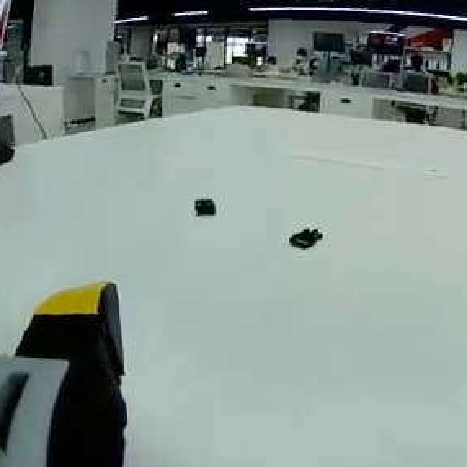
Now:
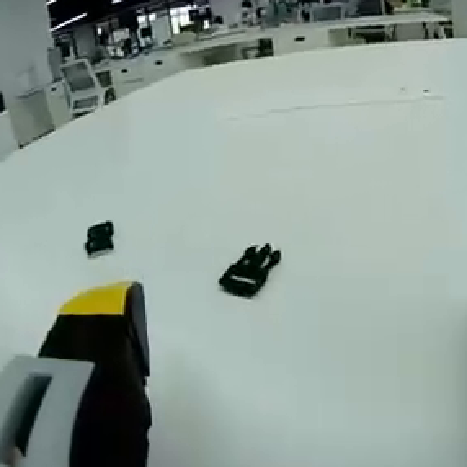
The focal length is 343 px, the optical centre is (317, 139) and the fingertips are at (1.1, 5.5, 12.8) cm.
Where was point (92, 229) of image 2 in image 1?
[197, 201]
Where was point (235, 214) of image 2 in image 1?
[296, 213]
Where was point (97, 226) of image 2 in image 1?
[201, 200]
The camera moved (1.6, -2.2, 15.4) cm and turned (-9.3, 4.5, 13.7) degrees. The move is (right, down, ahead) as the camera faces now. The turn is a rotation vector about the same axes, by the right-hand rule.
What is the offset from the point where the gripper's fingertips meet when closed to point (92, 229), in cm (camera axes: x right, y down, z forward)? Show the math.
Same point in image 1: (197, 201)
Lens distortion: too large to triangulate
Estimated depth ≈ 20.5 cm
Right of the camera ≈ -16.4 cm
Down from the camera ≈ 6.6 cm
Offset = (right, down, depth) - fingertips = (-16.4, 6.6, 20.5) - (1.1, 5.5, 12.8) = (-17.5, 1.1, 7.7) cm
Between the fingers? no
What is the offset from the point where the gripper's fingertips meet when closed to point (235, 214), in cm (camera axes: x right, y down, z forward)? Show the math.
Same point in image 1: (296, 213)
Lens distortion: small
Without the rotation = (296, 213) rotated by (9.3, -4.5, -13.7) degrees = (281, 163)
Disparity in y = 163 - 214 = -51 px
Pixels from centre = 163 - 139 = 24 px
Depth = (focal length × move down - pixels from centre × move ahead) / disparity = (343 × (-2.2) - 24 × 15.4) / (-51) = (-754.6 - 369.6) / (-51) = -1124.2 / (-51) = 22.0 cm
Right of the camera ≈ -5.4 cm
Down from the camera ≈ 5.0 cm
Offset = (right, down, depth) - fingertips = (-5.4, 5.0, 22.0) - (1.1, 5.5, 12.8) = (-6.5, -0.5, 9.2) cm
Between the fingers? no
